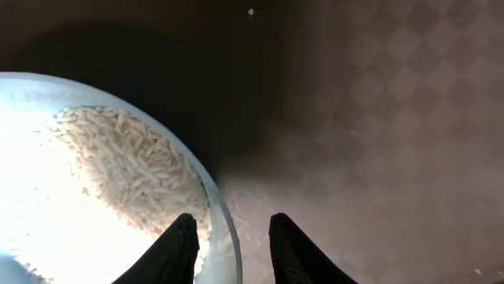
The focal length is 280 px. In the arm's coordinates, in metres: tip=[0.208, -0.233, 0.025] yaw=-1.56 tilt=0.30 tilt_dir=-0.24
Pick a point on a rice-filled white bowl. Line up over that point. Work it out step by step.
Rice-filled white bowl: pixel (15, 98)
Spot straight below the gripper: (222, 191)
Offset right in the picture ≈ -0.073 m
Offset up in the picture ≈ 0.043 m
Picture right, in the arm's axes = (cos(yaw), sin(yaw)) = (cos(-1.56), sin(-1.56)) = (0.011, -1.000)
Picture up, in the arm's axes = (-sin(yaw), cos(yaw)) = (1.000, 0.011)
Move = offset right × picture right + offset up × picture up = -0.073 × (0.011, -1.000) + 0.043 × (1.000, 0.011) = (0.042, 0.073) m
New position = tip + move = (0.208, -0.233) + (0.042, 0.073) = (0.250, -0.160) m
Distance to move = √(0.042² + 0.073²) = 0.084 m
Lined up already (within 0.02 m)? 0.084 ≥ 0.02, so no
